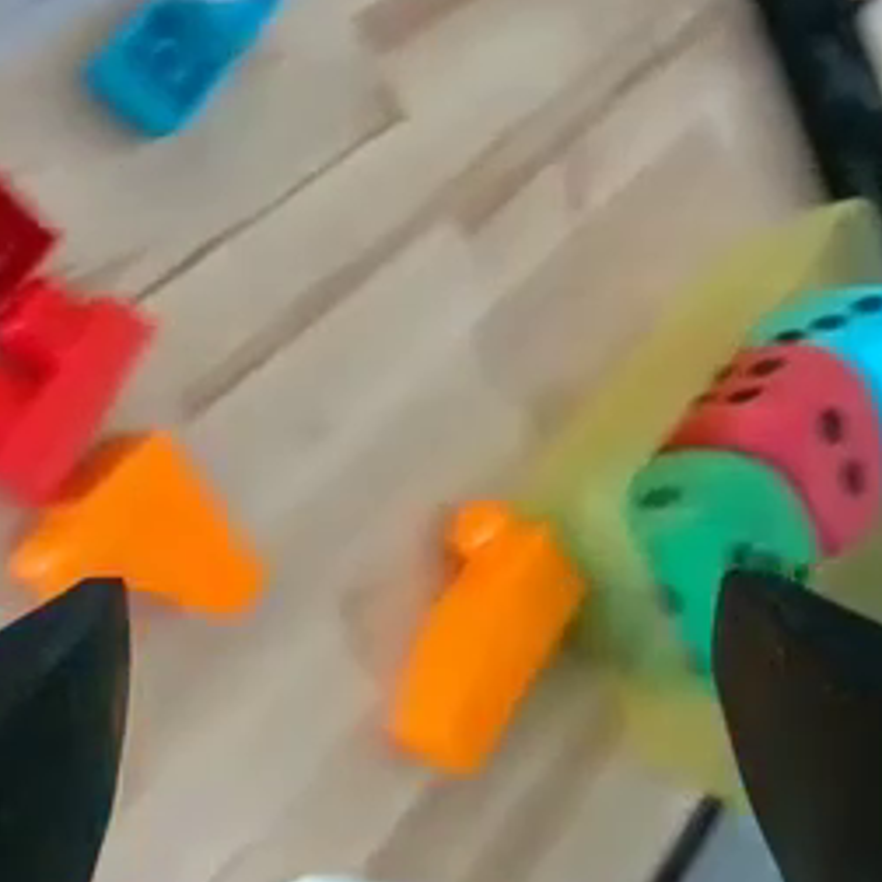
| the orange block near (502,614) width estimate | 49 mm |
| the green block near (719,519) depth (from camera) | 450 mm |
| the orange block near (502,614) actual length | 100 mm |
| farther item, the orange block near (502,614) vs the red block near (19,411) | the orange block |
